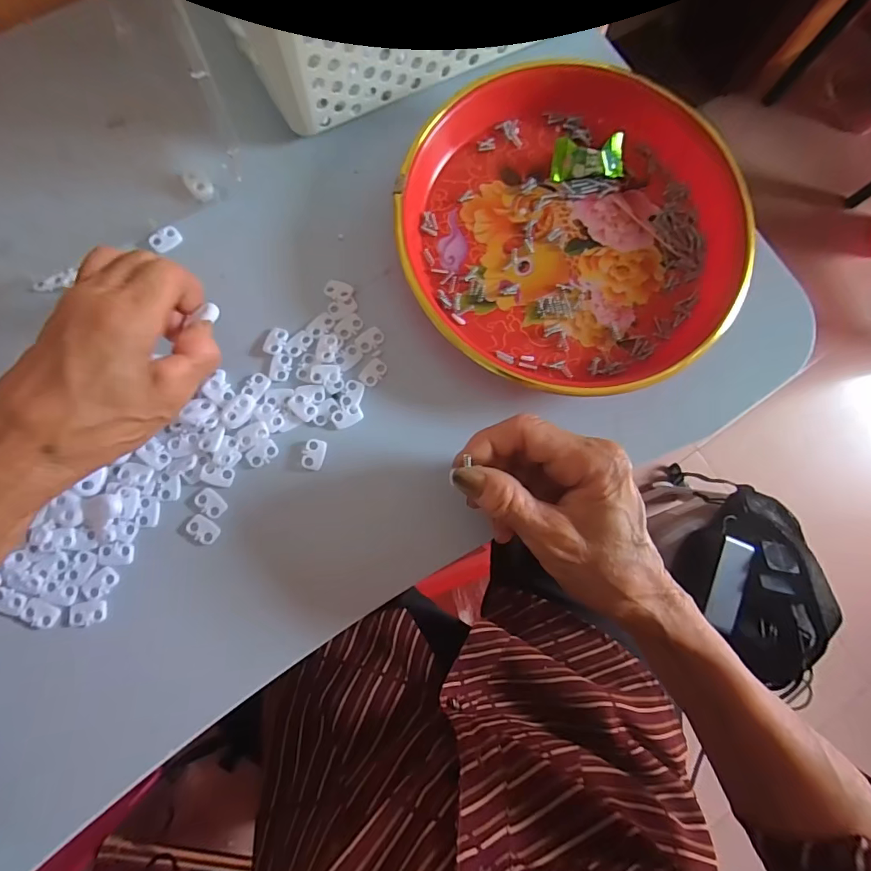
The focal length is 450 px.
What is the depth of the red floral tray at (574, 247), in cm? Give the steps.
Endpoints: (394, 227), (756, 227)
Physical size ~ 23.4 cm
Apparent size = 756 - 394 = 362 px
Distance = focal length * physical size / apparent size = 450 * 23.4 / 362 = 29.1 cm
